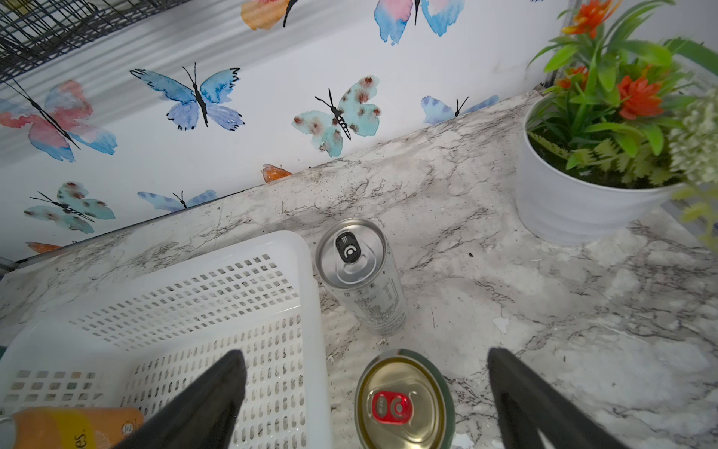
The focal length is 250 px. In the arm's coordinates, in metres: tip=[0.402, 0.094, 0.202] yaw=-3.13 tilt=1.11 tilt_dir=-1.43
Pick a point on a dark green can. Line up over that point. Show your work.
Dark green can: pixel (400, 403)
Where the gripper would land: (393, 389)
Gap right in the picture ≈ 0.004 m
Gap up in the picture ≈ -0.008 m
Picture right, in the arm's axes = (cos(yaw), sin(yaw)) = (cos(-3.13), sin(-3.13)) = (-1.000, -0.012)
Picture up, in the arm's axes = (-sin(yaw), cos(yaw)) = (0.012, -1.000)
Move = gap right * picture right + gap up * picture up = 0.004 * (-1.000, -0.012) + (-0.008) * (0.012, -1.000) = (-0.004, 0.008) m
Goal = tip + move = (0.402, 0.094) + (-0.004, 0.008) = (0.398, 0.102) m
Length of the move = sqrt((-0.004)^2 + 0.008^2) = 0.009 m
Lined up before the move (within 0.02 m)? 0.009 < 0.02, so yes
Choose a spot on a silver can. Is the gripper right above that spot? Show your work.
Silver can: pixel (358, 267)
Where the gripper would land: (393, 389)
Gap right in the picture ≈ -0.015 m
Gap up in the picture ≈ 0.064 m
Picture right, in the arm's axes = (cos(yaw), sin(yaw)) = (cos(-3.13), sin(-3.13)) = (-1.000, -0.012)
Picture up, in the arm's axes = (-sin(yaw), cos(yaw)) = (0.012, -1.000)
Move = gap right * picture right + gap up * picture up = -0.015 * (-1.000, -0.012) + 0.064 * (0.012, -1.000) = (0.016, -0.064) m
Goal = tip + move = (0.402, 0.094) + (0.016, -0.064) = (0.418, 0.030) m
Length of the move = sqrt(0.016^2 + (-0.064)^2) = 0.066 m
Lined up (within 0.02 m)? 0.066 >= 0.02, so no
